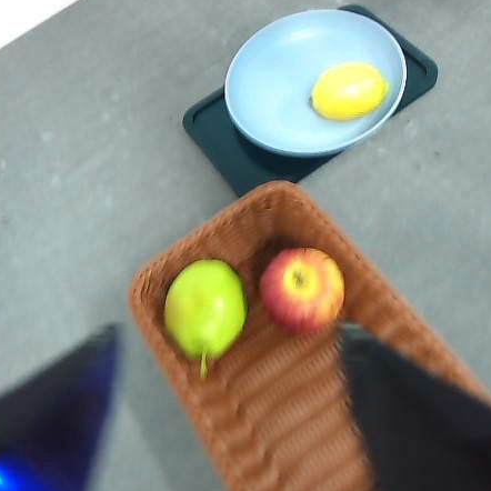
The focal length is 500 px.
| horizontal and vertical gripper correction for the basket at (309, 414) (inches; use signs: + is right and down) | 3, 9 |
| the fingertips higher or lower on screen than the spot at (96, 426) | higher |
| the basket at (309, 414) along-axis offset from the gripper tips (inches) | 10 |
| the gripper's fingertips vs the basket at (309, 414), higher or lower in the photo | higher |
